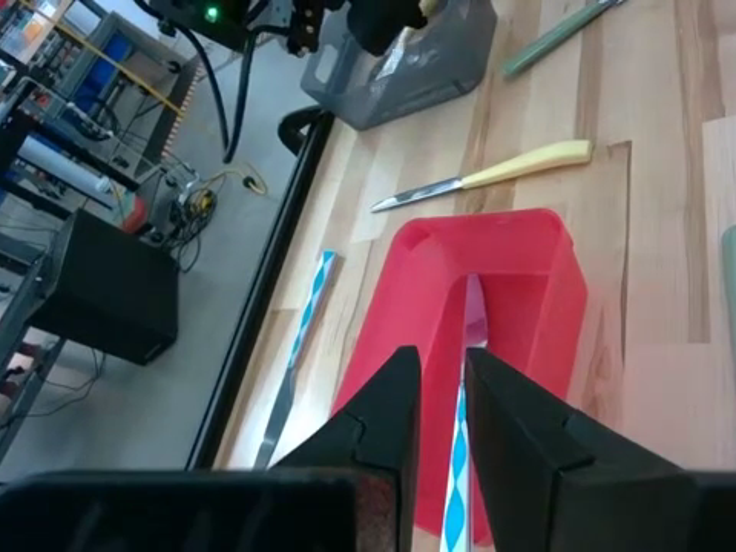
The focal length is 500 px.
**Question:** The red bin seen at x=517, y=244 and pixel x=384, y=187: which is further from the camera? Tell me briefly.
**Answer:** That would be pixel x=384, y=187.

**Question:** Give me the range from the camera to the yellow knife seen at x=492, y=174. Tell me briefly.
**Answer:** The depth is 403 millimeters.

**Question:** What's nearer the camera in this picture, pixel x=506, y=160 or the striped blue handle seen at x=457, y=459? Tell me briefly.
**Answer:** The striped blue handle seen at x=457, y=459 is in front.

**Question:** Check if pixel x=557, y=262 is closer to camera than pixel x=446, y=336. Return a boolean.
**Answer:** True

